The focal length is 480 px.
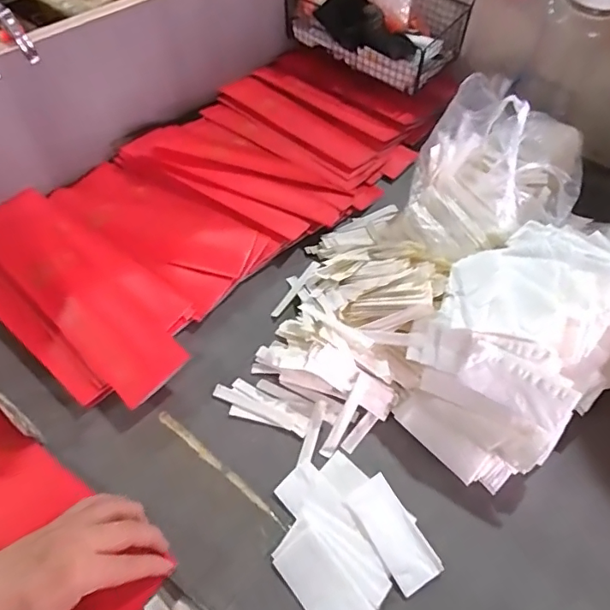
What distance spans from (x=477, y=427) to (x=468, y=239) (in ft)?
0.70

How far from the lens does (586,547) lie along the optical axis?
449 millimetres

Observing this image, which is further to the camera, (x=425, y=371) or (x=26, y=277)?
(x=26, y=277)

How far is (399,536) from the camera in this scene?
0.45 m

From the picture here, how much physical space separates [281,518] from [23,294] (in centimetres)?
37.5

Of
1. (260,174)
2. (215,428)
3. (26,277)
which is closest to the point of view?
(215,428)

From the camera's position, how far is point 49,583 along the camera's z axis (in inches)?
13.71

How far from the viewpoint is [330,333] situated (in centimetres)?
50.4

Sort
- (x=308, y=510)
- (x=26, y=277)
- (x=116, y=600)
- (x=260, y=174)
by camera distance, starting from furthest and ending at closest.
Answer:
1. (x=260, y=174)
2. (x=26, y=277)
3. (x=308, y=510)
4. (x=116, y=600)

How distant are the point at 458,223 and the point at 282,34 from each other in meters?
0.52

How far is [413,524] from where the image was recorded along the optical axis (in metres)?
0.46

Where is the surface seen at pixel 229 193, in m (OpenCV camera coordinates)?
(-0.099, -0.147, 0.637)

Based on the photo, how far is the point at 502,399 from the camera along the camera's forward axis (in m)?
0.44

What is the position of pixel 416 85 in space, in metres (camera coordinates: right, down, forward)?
(0.177, -0.348, 0.747)

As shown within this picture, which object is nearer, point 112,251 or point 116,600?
point 116,600

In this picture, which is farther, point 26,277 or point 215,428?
point 26,277

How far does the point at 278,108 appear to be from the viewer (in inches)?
30.92

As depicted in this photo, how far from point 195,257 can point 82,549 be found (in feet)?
1.08

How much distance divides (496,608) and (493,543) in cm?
5.3

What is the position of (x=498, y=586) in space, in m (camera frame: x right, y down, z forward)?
(0.171, 0.248, 0.427)

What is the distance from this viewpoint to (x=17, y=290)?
559mm

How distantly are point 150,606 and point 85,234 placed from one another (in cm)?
40.2

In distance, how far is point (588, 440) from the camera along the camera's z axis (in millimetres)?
515
